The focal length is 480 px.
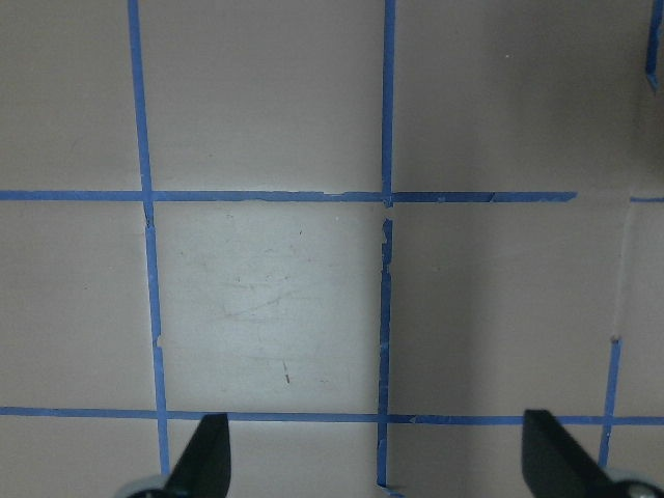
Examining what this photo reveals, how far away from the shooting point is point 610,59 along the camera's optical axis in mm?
448

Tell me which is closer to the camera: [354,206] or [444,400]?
[354,206]

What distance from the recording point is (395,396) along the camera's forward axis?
518 millimetres

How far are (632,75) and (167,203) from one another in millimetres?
464

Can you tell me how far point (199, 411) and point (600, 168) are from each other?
0.483 meters

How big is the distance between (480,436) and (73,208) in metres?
0.491

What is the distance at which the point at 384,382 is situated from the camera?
1.689ft

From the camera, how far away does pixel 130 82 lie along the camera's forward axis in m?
0.463

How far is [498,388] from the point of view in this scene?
51.3 centimetres

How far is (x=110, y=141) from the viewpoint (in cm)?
47.4

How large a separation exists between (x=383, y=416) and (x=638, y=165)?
1.187 feet

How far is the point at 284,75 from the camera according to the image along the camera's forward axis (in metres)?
0.458

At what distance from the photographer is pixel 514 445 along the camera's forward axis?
0.525 meters

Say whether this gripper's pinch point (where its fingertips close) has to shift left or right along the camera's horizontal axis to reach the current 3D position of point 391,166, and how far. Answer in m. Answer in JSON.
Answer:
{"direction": "right", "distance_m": 0.043}

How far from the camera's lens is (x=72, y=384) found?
524 mm

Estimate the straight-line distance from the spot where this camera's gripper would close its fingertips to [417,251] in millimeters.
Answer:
339

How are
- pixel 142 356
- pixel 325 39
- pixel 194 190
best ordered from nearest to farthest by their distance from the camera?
1. pixel 325 39
2. pixel 194 190
3. pixel 142 356

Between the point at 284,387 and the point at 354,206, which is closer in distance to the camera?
the point at 354,206

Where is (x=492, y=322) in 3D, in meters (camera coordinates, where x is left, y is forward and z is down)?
(-0.163, 0.499, 0.074)

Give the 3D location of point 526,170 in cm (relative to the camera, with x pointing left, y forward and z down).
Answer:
(-18.7, 46.9, -7.8)

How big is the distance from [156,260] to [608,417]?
507 mm

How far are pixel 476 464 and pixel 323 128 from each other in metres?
0.397

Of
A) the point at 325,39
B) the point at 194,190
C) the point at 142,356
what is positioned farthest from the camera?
the point at 142,356

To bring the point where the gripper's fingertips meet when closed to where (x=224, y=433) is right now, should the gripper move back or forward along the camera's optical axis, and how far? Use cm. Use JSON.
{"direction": "back", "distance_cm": 2.1}

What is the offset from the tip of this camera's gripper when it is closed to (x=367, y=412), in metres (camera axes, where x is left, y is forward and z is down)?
(-0.023, 0.362, 0.118)

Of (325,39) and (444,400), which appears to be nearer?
(325,39)

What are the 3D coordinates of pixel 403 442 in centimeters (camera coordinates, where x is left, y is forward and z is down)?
(-7.5, 52.7, 21.0)
